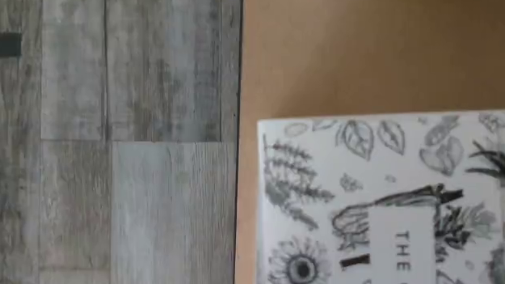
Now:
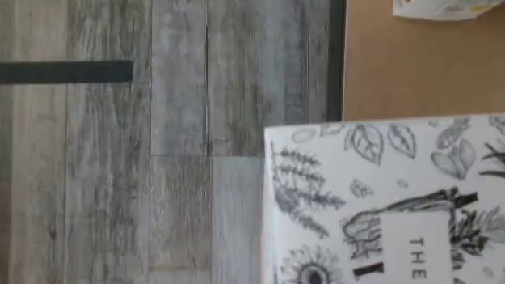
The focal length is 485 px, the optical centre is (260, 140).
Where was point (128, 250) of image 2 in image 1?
[16, 247]
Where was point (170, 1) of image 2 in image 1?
out of view
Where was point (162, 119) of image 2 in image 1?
[53, 99]
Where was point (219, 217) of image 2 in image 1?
[119, 210]
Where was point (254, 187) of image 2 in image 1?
[160, 176]
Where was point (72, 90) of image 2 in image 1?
out of view
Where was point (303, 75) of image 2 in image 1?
[215, 50]
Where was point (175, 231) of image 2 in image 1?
[69, 226]
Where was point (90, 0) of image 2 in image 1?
out of view
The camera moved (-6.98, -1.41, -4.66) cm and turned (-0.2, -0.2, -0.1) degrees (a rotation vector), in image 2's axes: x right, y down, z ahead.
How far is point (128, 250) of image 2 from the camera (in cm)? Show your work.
In image 1: (16, 247)
Lens distortion: small
With the camera's turn undone = (16, 247) rotated by (0.2, 0.2, 0.1) degrees = (18, 245)
Disparity in x = 18 − 128 = -110 px
Pixels from centre = 18 − 260 = -242 px
Depth = (focal length × move right − pixels from centre × move ahead) ÷ disparity = (485 × (-6.98) − (-242) × (-4.66)) ÷ (-110) = (-3385.3 − 1127.72) ÷ (-110) = -4513.02 ÷ (-110) = 41.0 cm
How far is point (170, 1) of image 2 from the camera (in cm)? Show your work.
In image 1: out of view, so can't triangulate
Depth ≈ 41.6 cm
